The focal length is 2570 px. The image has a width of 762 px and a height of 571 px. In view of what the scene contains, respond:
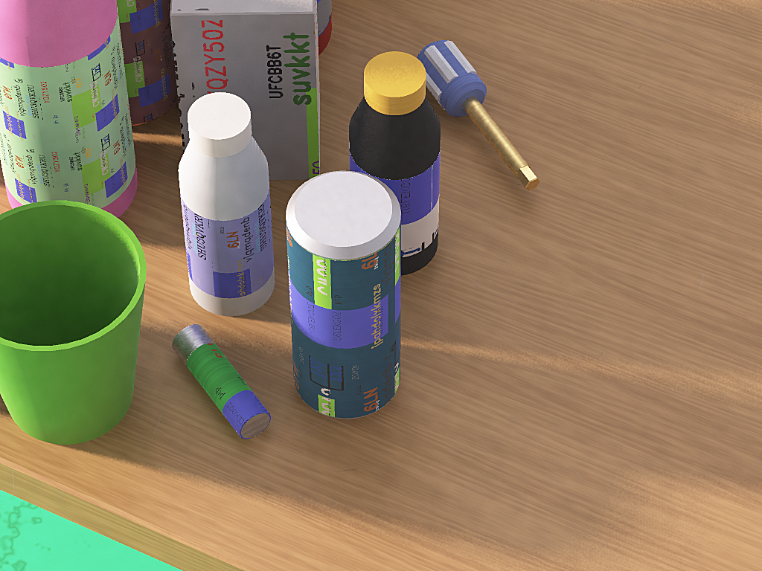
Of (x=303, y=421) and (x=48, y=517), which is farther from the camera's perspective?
(x=48, y=517)

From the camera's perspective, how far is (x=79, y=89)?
1261 millimetres

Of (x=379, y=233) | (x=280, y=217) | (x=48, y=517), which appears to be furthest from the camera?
(x=48, y=517)

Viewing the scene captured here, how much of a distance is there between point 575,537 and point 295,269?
0.615ft

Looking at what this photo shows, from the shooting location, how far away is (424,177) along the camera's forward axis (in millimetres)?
1272

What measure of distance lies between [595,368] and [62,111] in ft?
0.966

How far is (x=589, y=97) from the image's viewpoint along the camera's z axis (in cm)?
140.2

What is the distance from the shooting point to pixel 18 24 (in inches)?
48.19

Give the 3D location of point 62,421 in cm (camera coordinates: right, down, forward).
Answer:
(-15.4, 6.6, 124.0)

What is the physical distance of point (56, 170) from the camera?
1302 millimetres

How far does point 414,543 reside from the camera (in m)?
1.225

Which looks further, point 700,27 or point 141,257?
point 700,27

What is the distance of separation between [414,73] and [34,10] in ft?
0.603

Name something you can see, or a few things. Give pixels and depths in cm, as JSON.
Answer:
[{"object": "screwdriver", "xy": [468, 99], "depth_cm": 137.7}, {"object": "can", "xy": [344, 293], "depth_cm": 118.6}]

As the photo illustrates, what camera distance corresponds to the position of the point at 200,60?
4.237ft

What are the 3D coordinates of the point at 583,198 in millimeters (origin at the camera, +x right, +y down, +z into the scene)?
(107, -46, 1358)

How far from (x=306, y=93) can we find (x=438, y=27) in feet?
0.487

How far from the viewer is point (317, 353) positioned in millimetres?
1228
